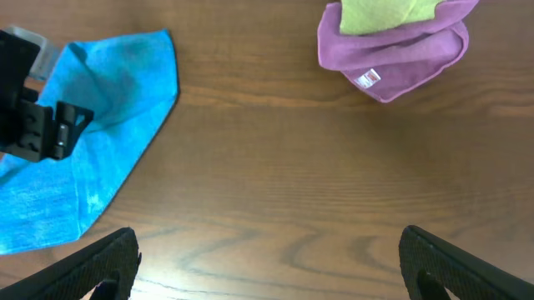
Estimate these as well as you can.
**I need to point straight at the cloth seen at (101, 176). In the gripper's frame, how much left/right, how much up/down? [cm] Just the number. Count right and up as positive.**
(-23.5, -12.4)

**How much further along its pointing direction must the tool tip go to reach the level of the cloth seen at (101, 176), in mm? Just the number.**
259

